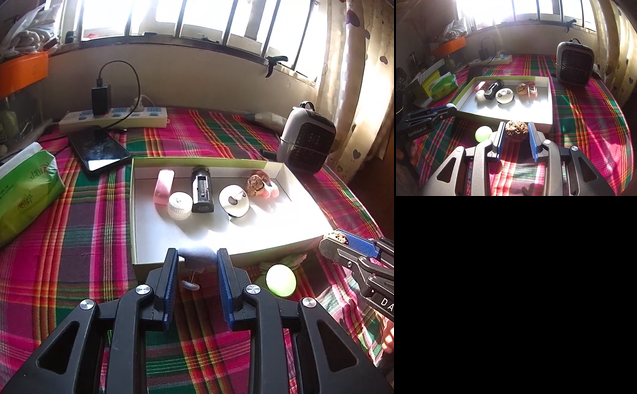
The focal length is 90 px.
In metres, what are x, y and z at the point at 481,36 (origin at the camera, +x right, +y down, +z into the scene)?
(-0.229, -0.427, 0.477)

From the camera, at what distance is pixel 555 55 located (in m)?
0.478

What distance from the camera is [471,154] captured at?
65mm

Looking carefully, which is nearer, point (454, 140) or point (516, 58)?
point (454, 140)

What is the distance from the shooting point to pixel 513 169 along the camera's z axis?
0.406 ft

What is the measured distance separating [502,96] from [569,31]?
1.740 feet

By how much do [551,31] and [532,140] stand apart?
557 mm

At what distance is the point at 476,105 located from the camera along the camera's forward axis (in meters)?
0.239

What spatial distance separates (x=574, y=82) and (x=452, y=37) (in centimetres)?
64.4

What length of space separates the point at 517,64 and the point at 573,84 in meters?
0.271

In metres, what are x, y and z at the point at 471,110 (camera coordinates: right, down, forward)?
(-0.121, 0.025, 0.228)

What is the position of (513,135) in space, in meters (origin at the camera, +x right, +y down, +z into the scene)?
(-0.003, 0.040, 0.106)

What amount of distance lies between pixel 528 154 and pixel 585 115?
0.161 m

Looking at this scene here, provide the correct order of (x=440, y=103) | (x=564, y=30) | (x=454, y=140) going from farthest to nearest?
(x=564, y=30) > (x=440, y=103) > (x=454, y=140)

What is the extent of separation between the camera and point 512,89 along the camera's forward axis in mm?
270

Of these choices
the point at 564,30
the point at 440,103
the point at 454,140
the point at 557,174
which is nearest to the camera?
the point at 557,174

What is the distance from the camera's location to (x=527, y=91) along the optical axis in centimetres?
24.4

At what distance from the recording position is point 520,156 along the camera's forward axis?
0.140 m

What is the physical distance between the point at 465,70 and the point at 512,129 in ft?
1.699

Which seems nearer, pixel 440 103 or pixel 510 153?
pixel 510 153

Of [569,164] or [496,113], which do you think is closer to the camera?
[569,164]

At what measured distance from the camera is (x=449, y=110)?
5.49 inches

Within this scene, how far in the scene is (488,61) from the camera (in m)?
0.434
